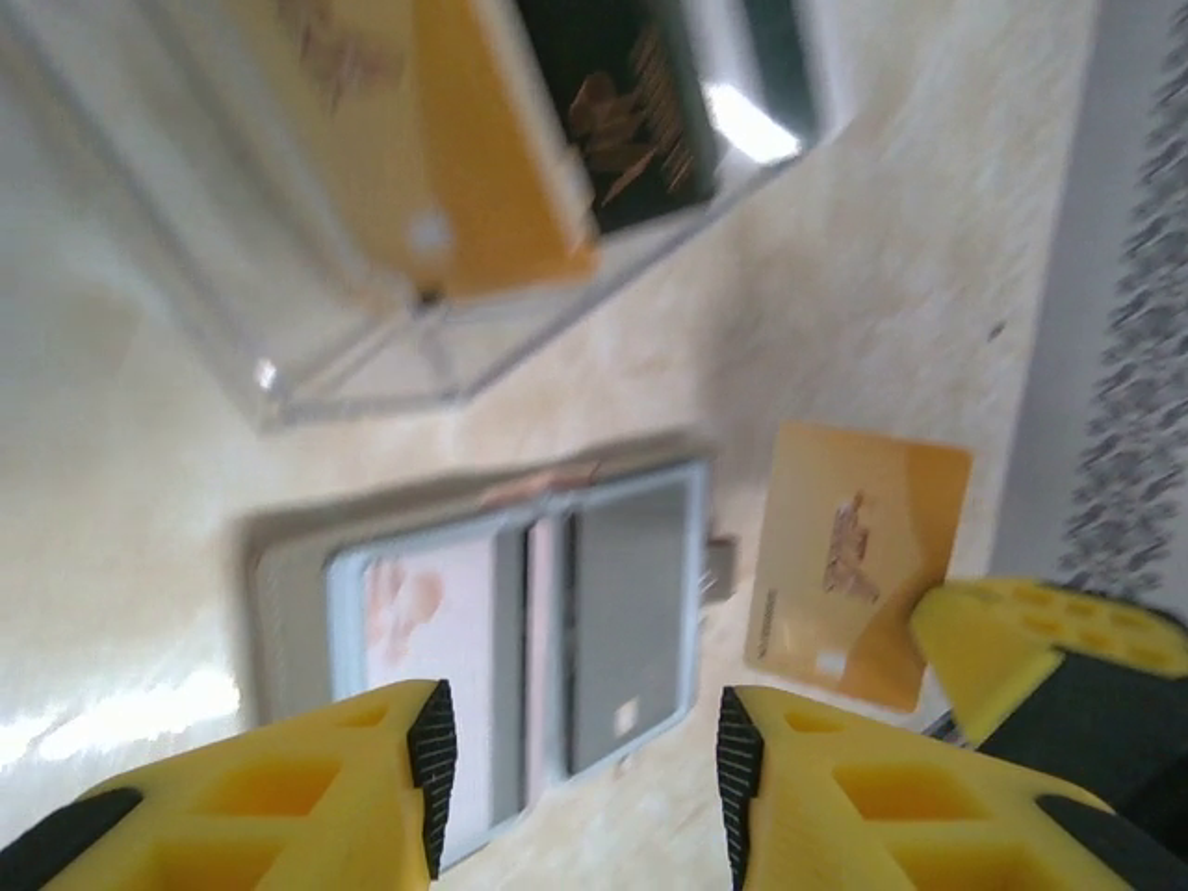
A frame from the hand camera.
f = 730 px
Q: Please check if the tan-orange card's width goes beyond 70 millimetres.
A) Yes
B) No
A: B) No
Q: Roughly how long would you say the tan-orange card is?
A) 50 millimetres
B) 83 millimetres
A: B) 83 millimetres
